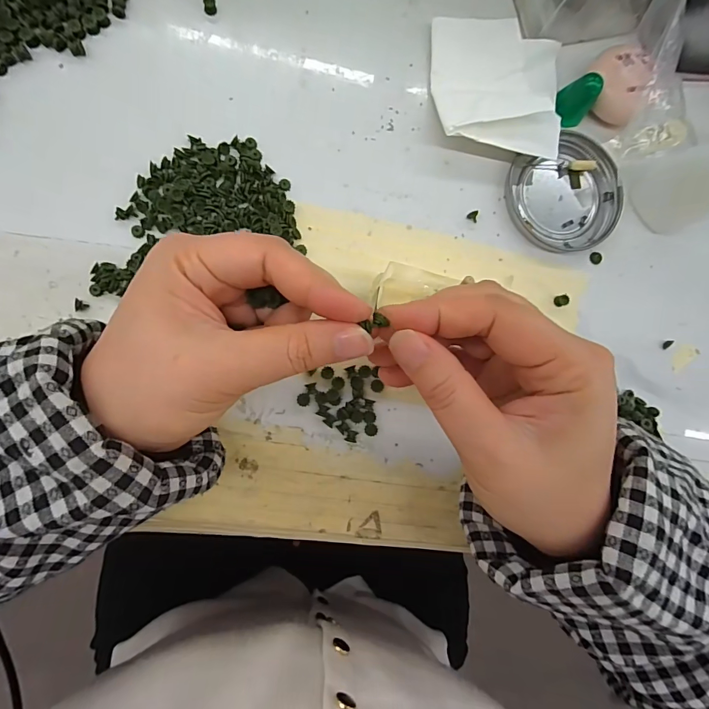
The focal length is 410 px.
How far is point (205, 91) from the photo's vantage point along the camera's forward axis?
24.4 centimetres

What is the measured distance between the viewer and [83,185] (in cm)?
23.1

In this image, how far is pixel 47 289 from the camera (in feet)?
0.747

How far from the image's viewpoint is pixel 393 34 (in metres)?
0.266

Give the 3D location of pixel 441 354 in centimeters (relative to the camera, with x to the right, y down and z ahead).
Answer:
(3.2, 0.0, 15.2)

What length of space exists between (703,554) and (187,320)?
22.2 centimetres

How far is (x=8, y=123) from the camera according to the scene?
22.9 centimetres

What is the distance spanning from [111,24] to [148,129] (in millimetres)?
67

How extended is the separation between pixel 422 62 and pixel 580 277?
0.176 metres

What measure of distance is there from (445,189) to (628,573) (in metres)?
0.224

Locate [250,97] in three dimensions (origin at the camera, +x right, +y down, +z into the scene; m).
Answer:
(-0.064, -0.157, 0.249)

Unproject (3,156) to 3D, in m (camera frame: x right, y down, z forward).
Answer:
(-0.196, -0.111, 0.227)

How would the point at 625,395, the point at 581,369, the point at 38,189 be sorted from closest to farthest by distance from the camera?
1. the point at 581,369
2. the point at 38,189
3. the point at 625,395

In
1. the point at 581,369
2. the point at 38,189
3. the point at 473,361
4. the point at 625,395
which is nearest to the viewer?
the point at 581,369

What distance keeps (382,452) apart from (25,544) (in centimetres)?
17.3

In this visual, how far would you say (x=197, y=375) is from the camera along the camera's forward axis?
14.2 cm

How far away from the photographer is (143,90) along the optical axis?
240 millimetres

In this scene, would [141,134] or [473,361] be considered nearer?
[473,361]

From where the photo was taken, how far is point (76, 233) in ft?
0.761

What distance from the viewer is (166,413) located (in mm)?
146

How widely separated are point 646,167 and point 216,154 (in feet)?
0.916

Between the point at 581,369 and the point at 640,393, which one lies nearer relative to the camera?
the point at 581,369

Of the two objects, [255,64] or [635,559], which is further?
[255,64]
